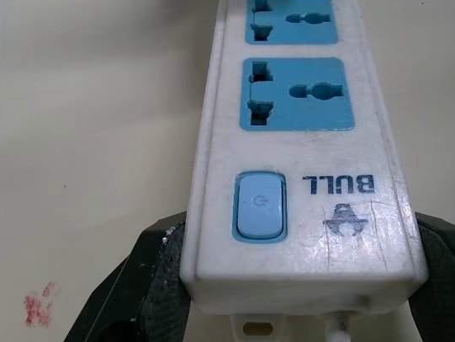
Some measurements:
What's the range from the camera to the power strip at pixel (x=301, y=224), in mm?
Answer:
I'd say 77 mm.
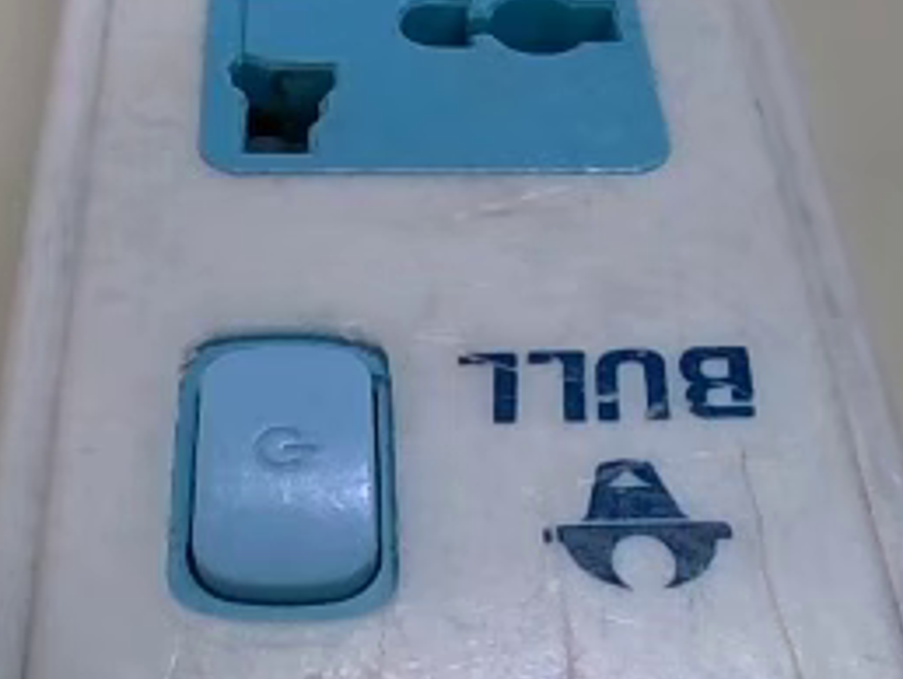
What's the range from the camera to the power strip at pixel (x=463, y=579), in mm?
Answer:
I'd say 78 mm.
